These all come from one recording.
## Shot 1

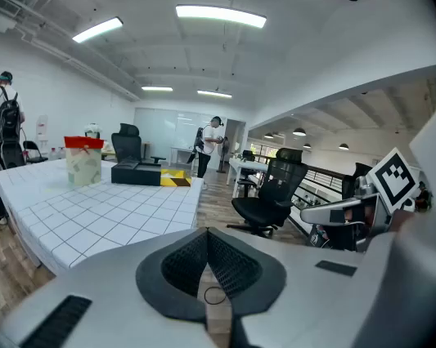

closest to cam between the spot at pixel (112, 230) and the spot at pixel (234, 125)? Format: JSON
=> {"result": "spot at pixel (112, 230)"}
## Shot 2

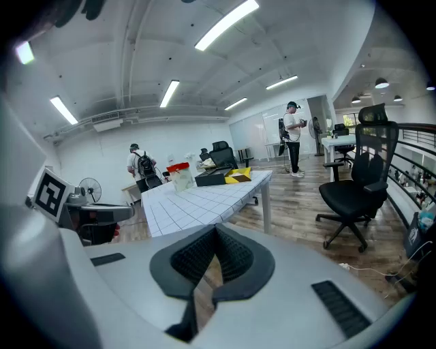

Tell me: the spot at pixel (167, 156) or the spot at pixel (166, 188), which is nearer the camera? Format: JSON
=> {"result": "spot at pixel (166, 188)"}
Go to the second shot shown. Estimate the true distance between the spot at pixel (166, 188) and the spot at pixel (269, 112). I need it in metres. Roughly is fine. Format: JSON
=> {"result_m": 5.2}
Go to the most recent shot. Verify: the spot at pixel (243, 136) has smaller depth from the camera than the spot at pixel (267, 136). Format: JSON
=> {"result": false}
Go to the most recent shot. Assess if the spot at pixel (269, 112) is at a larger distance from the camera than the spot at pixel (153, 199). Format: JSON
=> {"result": true}
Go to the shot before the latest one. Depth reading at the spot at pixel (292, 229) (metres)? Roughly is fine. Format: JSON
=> {"result_m": 1.8}
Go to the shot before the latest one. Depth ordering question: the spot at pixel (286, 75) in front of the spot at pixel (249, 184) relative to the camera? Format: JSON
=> {"result": false}
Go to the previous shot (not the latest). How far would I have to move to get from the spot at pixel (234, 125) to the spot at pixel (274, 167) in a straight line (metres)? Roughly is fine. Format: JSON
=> {"result_m": 4.3}
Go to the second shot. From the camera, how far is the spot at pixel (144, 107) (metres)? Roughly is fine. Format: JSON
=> {"result_m": 2.6}
